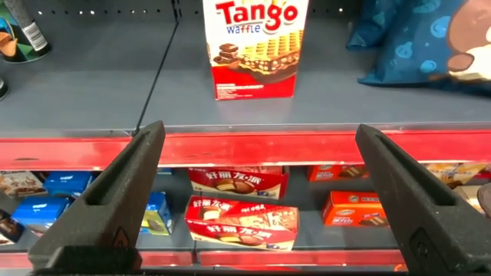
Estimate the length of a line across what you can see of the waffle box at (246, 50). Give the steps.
True size ≈ 9.6 cm
Edges: (207, 50), (301, 50)
Size in pixels = 301 - 207 = 94 px
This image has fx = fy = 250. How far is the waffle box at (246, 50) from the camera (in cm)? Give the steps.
Depth = focal length · true size / size in pixels = 250 · 9.6 / 94 = 25.5 cm
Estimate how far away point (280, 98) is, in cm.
30.2
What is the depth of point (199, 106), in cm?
29.5
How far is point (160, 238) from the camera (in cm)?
59.3
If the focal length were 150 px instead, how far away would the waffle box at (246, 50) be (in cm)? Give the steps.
Depth = focal length · true size / size in pixels = 150 · 9.6 / 94 = 15.3 cm
